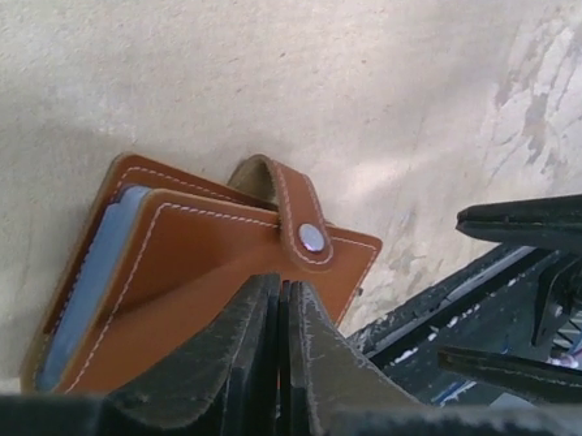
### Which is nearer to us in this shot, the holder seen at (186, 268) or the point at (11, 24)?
point at (11, 24)

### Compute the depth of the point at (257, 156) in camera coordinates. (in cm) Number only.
19.0

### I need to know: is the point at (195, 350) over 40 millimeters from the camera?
Yes.

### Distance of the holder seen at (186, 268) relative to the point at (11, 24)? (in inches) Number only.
2.9

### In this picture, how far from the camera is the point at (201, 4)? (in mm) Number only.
158

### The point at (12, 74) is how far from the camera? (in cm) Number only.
13.4

